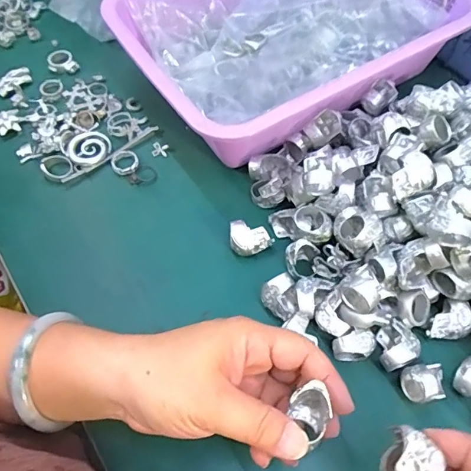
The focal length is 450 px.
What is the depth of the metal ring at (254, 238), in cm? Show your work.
Opposite edges: (229, 239), (273, 240)
Physical size ≈ 3.5 cm
Size in pixels = √((273 - 229)² + (240 - 239)²) = 44 px
Distance from the camera = focal length · physical size / size in pixels = 450 · 3.5 / 44 = 35.8 cm
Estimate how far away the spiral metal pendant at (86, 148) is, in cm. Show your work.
Opposite edges: (66, 149), (111, 149)
Physical size ≈ 4.2 cm
Size in pixels = 111 - 66 = 45 px
Distance from the camera = focal length · physical size / size in pixels = 450 · 4.2 / 45 = 42.0 cm
